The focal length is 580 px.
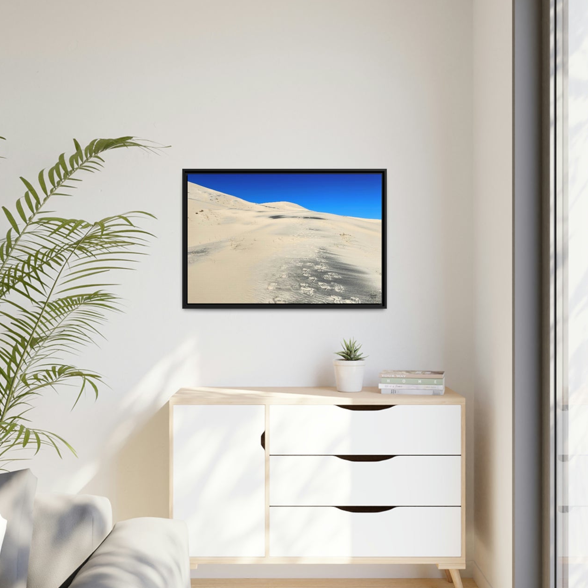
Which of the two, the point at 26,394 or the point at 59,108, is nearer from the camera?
the point at 26,394

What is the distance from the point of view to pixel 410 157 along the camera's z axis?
2.73 m

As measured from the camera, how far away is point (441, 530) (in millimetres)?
2313

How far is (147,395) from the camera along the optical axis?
106 inches

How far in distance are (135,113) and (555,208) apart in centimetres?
185

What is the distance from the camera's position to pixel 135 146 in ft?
8.95

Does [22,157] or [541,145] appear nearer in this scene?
[541,145]

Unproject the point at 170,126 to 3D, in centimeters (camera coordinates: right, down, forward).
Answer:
(-57, -77, 272)

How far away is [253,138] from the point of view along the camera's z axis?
2.72 metres

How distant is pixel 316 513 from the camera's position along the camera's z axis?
2.31 metres

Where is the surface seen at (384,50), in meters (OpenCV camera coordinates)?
(0.42, -1.13, 2.74)

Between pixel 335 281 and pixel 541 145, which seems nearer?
pixel 541 145

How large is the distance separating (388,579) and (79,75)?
2.71m

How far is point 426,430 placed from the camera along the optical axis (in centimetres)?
233

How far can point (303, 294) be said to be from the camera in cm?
271

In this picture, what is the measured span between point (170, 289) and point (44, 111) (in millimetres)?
1010

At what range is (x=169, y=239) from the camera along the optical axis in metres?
2.71

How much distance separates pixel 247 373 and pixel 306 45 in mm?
1542

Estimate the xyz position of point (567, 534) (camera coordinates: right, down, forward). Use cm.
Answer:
(91, 80, 192)

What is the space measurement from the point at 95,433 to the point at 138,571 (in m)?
1.38

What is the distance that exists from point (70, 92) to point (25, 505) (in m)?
1.90
